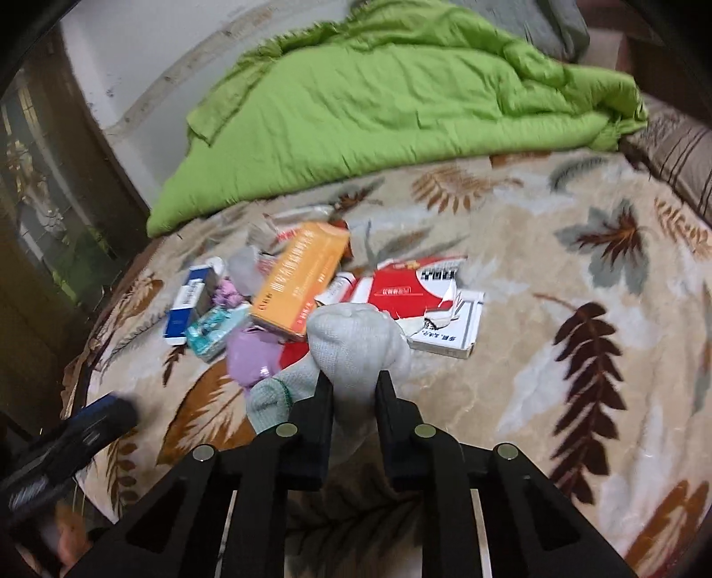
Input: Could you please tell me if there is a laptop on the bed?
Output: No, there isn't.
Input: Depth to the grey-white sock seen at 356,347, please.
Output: about 0.113 m
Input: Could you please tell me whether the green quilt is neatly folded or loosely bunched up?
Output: The green quilt is loosely bunched up at the far side of the bed.
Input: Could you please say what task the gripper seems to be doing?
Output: The gripper seems to be picking up or sorting a light-coloured sock from a pile of small items on a bed.
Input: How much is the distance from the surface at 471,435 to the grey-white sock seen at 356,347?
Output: about 0.088 m
